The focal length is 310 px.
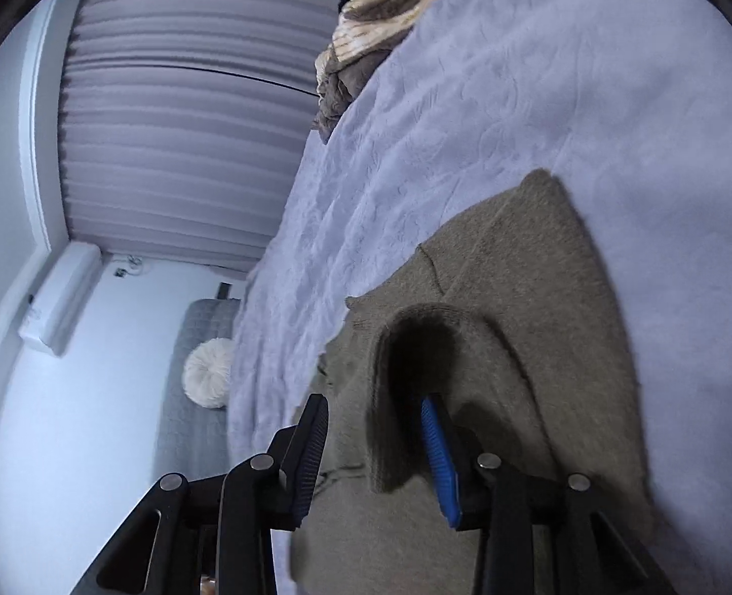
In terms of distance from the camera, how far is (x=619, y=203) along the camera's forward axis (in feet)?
0.26

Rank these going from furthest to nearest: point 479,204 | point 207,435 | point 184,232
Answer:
point 184,232 > point 207,435 > point 479,204

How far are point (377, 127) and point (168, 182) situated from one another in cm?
186.7

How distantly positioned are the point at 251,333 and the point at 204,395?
15.54 inches

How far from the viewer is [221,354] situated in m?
1.37

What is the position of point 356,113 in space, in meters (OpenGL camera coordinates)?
(-0.015, 0.269, -0.397)

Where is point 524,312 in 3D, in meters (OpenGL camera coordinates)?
(0.060, -0.005, -0.107)

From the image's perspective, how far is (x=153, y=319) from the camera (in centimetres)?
173.7

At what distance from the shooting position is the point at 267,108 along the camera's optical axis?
1374 mm

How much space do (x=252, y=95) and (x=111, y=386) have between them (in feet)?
5.88

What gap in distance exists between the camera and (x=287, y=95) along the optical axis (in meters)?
1.33

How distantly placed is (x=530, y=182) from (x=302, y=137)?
1702mm

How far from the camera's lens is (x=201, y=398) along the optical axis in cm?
125.2

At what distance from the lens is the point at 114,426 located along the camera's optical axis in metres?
1.18

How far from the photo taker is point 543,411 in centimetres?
8.8

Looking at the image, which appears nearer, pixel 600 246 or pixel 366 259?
pixel 600 246

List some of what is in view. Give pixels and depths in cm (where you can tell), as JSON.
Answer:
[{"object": "round white cushion", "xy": [208, 374], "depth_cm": 131.0}, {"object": "white air conditioner", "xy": [61, 297]}]

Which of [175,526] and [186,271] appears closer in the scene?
[175,526]
